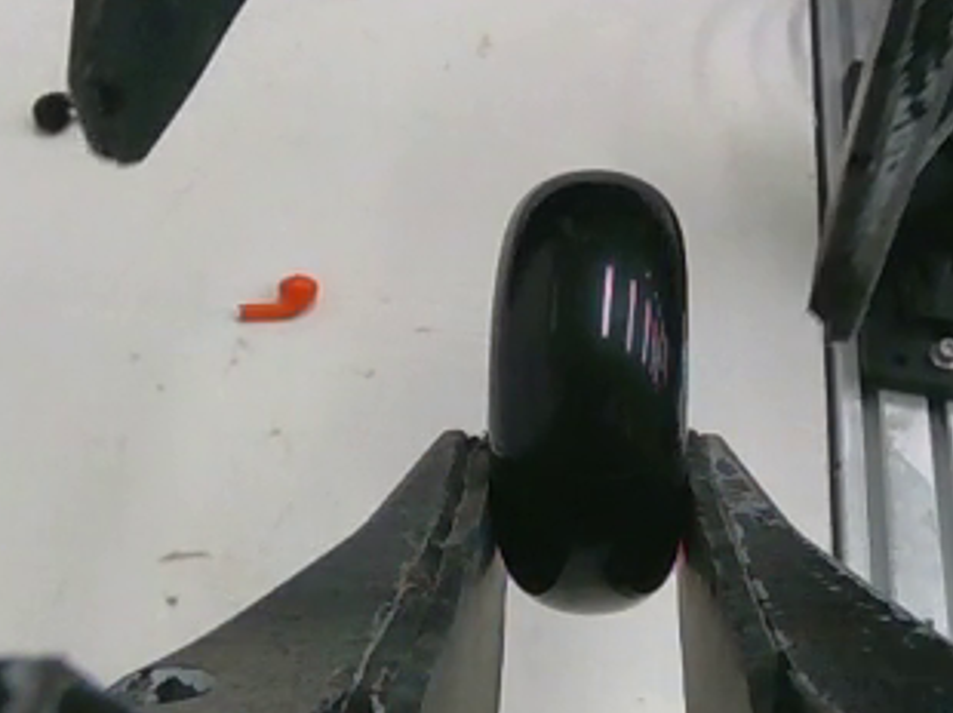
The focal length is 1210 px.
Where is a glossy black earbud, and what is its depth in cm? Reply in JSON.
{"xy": [585, 373], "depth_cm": 11.9}
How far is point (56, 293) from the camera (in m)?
0.467
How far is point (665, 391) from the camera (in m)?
0.122
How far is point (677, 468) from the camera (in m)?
0.124
